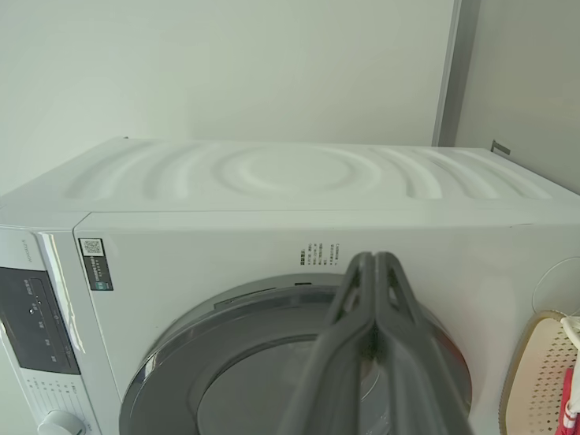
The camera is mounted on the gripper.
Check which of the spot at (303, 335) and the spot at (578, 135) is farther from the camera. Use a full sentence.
Of the spot at (303, 335) and the spot at (578, 135), the one farther from the camera is the spot at (578, 135).
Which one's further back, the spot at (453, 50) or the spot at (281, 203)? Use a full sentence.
In this photo, of the spot at (453, 50) and the spot at (281, 203), the more distant one is the spot at (453, 50).
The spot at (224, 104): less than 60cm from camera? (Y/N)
N.
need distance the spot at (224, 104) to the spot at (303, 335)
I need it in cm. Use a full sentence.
The 3D distance between the spot at (224, 104) and the spot at (303, 335) comes to 70.9cm.
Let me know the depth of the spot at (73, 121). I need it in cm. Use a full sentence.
The distance from the camera to the spot at (73, 121) is 103.9cm.
